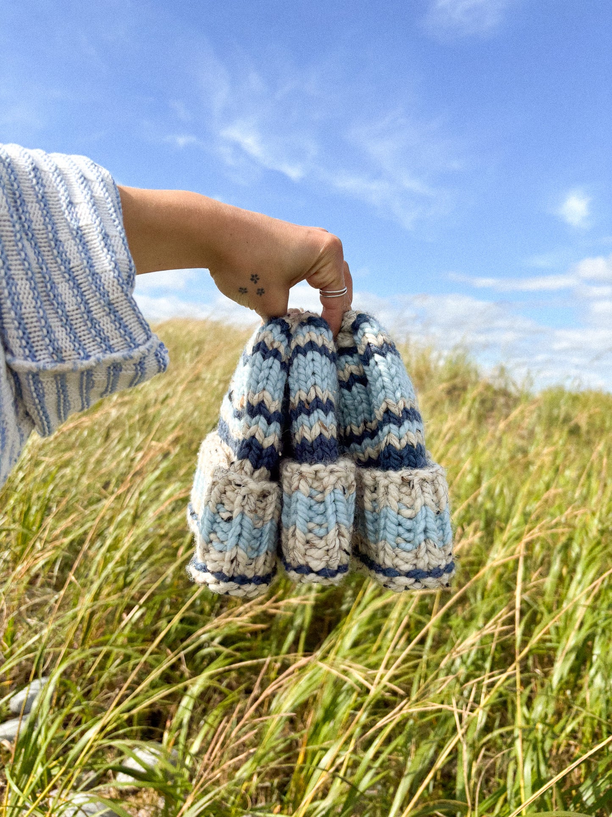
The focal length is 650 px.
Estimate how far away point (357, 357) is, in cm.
53.1
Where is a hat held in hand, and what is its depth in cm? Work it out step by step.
Position in the image: (242, 475)
Edges: (224, 592), (266, 323)
Apparent size = sqrt((266 - 224)^2 + (592 - 323)^2) = 272 px
Real size ≈ 21.0 cm
Depth = focal length * real size / apparent size = 650 * 21.0 / 272 = 50.2 cm
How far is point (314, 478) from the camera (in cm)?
48.3
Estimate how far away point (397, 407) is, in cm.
50.2
